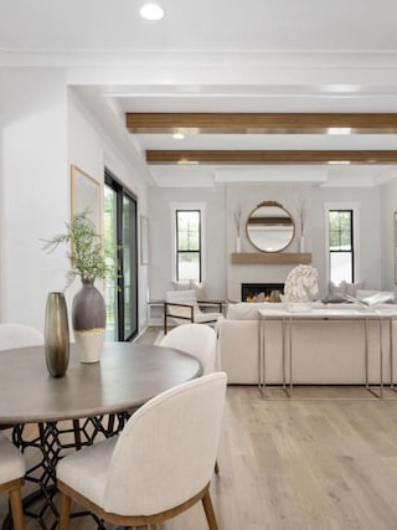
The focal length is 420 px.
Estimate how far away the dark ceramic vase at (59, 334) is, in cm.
174.8
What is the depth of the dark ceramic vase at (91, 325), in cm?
197.7
